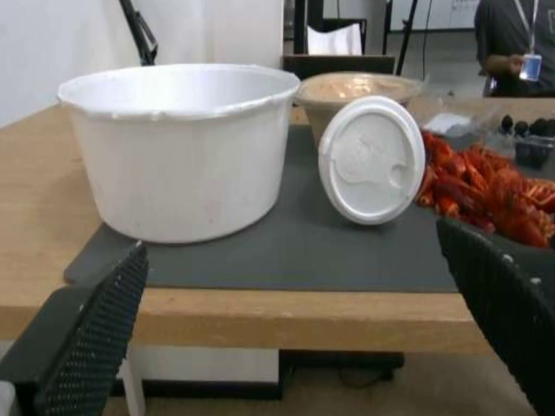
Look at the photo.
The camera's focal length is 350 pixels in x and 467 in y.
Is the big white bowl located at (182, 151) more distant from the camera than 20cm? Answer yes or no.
Yes.
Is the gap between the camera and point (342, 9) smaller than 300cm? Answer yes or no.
Yes.
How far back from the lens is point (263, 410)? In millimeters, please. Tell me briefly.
Point (263, 410) appears at a camera distance of 1117mm.
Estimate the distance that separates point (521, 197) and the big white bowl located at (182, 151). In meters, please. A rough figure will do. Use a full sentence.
Taking depth into account, point (521, 197) and the big white bowl located at (182, 151) are 0.31m apart.
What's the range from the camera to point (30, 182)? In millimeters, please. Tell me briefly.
Looking through the camera, point (30, 182) is about 420mm away.
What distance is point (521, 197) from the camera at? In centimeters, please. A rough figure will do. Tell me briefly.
The distance between the lens and point (521, 197) is 33cm.
